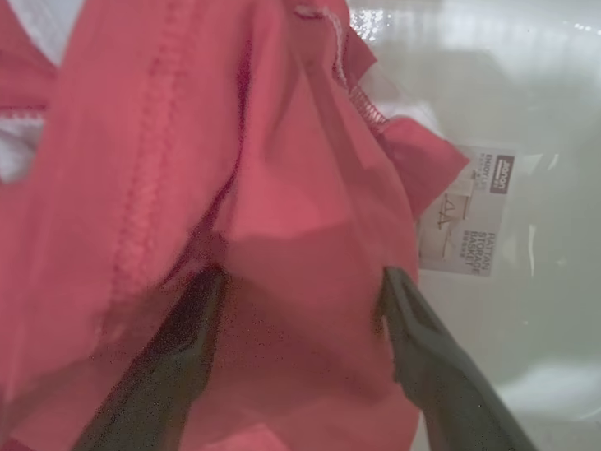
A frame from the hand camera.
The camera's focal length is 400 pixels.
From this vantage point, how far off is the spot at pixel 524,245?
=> 0.179 meters
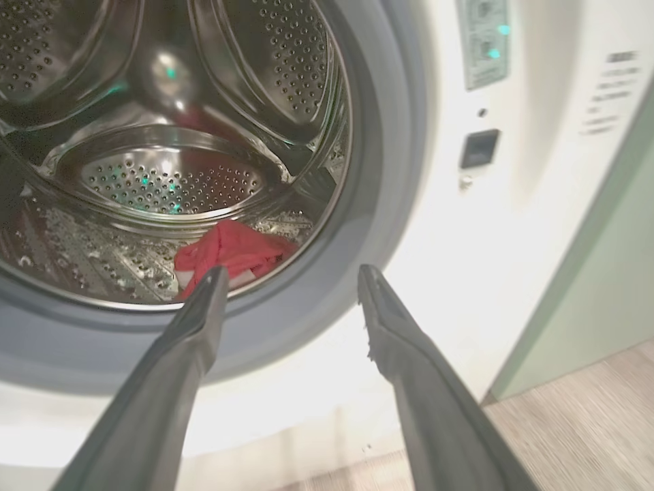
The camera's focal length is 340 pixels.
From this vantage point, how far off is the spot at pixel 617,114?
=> 0.185 meters
